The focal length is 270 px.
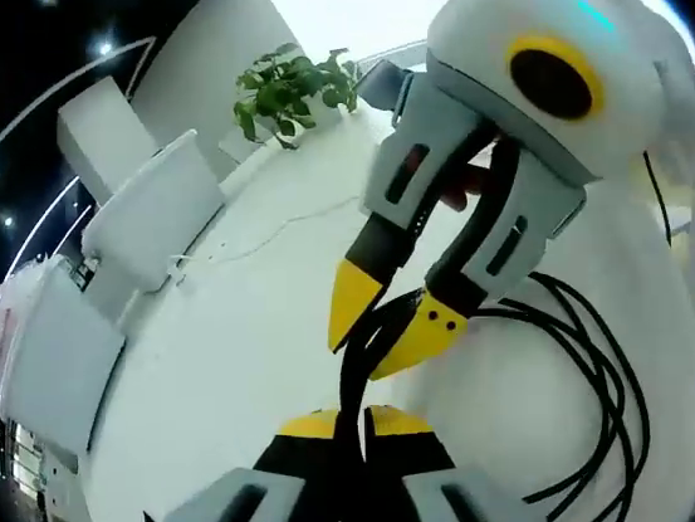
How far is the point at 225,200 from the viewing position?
0.702m

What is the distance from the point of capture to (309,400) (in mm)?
168

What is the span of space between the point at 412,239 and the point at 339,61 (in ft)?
2.742

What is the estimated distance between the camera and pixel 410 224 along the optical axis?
102 mm

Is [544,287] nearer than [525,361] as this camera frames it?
No

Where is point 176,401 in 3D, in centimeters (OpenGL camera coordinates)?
(-20.4, -16.0, -23.1)

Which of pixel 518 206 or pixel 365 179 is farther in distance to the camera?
pixel 365 179

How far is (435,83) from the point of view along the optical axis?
84 millimetres

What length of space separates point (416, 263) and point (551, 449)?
169 millimetres

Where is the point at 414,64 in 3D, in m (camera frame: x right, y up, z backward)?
(0.518, 1.604, -1.668)

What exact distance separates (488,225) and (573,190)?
43 mm

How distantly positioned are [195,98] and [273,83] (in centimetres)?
288.2

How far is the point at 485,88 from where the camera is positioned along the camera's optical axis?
2.49 inches

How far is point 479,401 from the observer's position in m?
0.118

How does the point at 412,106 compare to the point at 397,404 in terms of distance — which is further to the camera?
the point at 397,404

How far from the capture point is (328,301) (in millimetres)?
229

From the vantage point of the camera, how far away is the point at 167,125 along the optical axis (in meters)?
2.785

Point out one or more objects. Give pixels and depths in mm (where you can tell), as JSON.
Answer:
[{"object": "black cable", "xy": [598, 375]}, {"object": "potted plant", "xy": [290, 86], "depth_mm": 623}, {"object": "white table", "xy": [234, 350], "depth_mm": 244}]
